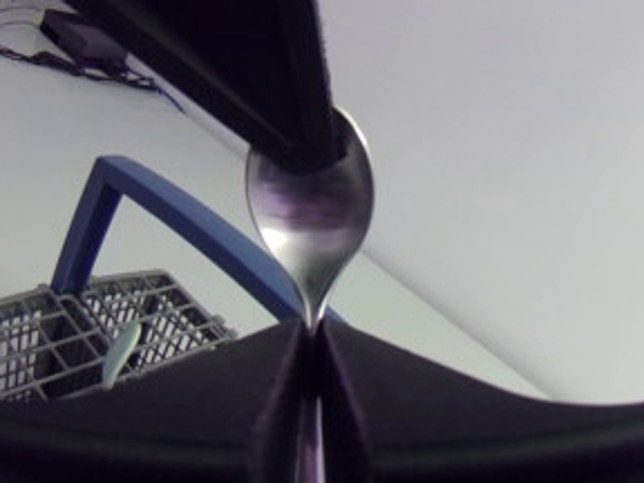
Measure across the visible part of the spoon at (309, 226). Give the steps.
True span ≈ 2.7 cm
Opposite edges: (266, 248), (375, 195)
Span in the image = √((375 − 266)² + (248 − 195)²) = 121 px
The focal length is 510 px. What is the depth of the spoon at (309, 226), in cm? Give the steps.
Depth = focal length × true span / span in the image = 510 × 2.7 / 121 = 11.4 cm
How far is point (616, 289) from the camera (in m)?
0.60
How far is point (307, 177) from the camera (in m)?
0.11
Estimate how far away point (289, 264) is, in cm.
11.2
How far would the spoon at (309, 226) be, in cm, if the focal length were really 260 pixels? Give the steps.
Depth = focal length × true span / span in the image = 260 × 2.7 / 121 = 5.8 cm
